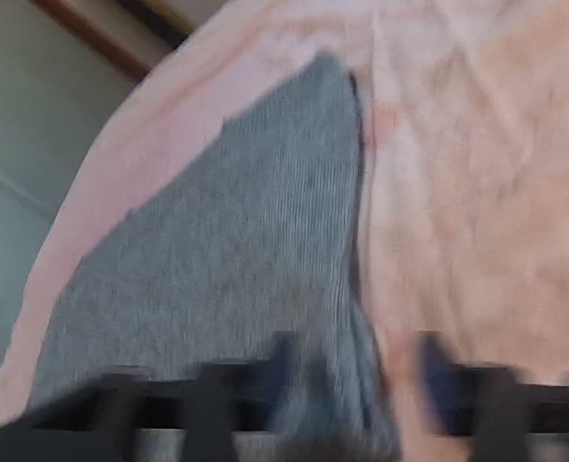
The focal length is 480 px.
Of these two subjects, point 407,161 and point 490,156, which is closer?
point 490,156

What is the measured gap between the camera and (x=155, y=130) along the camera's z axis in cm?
63.0

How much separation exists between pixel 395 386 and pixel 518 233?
0.067 m

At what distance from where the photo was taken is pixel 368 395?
0.140m

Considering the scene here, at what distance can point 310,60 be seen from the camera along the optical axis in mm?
350

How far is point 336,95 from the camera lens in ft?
0.948

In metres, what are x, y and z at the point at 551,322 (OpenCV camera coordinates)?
(0.080, 0.028, 0.129)

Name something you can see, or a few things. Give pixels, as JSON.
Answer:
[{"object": "grey cloth", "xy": [243, 216]}]

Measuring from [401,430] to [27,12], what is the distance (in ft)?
6.204

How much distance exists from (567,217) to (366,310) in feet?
0.275

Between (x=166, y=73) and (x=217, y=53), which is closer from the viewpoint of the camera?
(x=217, y=53)

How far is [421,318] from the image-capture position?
16.6 cm

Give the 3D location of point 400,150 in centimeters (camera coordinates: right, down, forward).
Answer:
(5.4, -3.9, 22.5)

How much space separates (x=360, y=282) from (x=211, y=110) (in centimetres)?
34.3

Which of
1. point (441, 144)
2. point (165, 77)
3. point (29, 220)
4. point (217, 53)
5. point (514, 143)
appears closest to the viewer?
point (514, 143)

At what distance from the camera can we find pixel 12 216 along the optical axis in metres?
1.132

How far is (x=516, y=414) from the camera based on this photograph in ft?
0.229

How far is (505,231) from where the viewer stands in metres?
0.157
